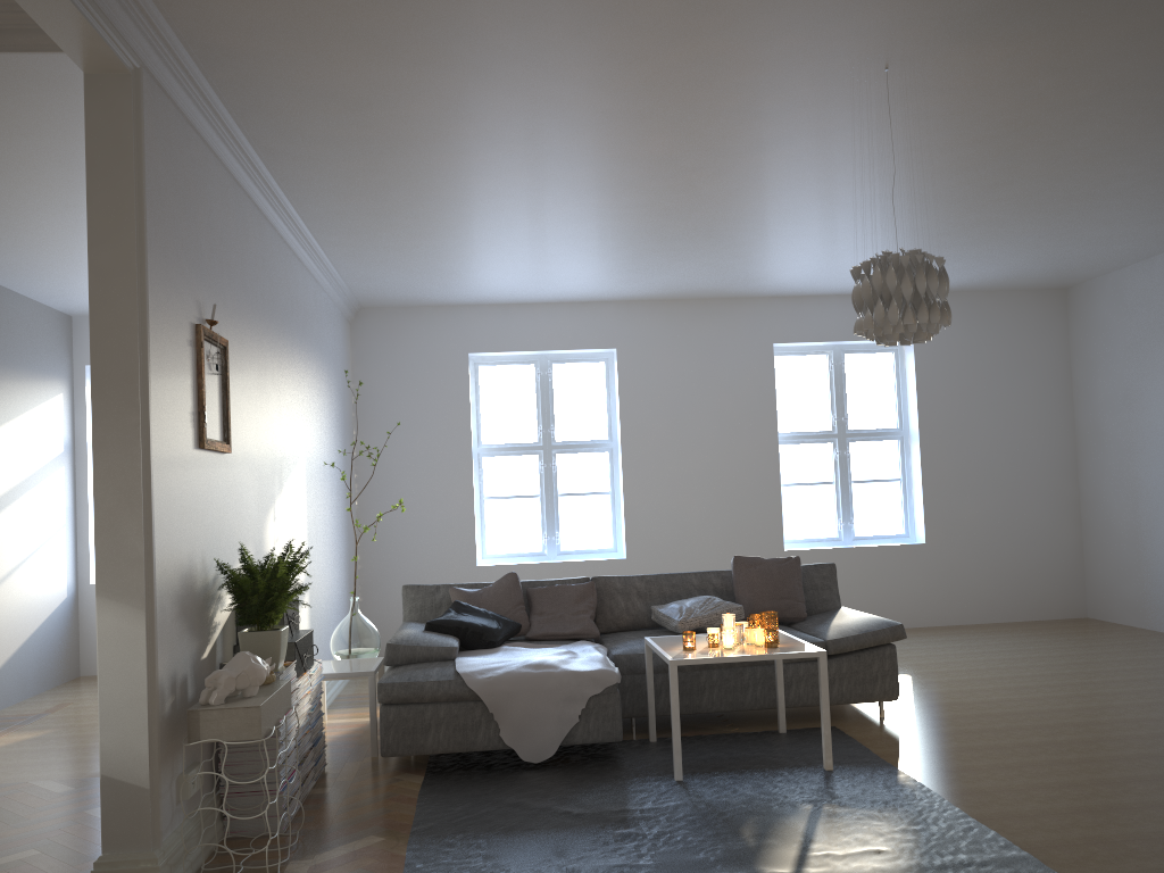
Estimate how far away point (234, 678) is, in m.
3.357
